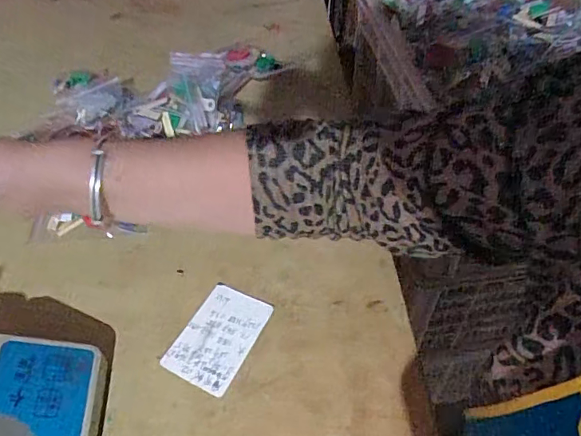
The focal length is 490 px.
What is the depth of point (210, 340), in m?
0.416
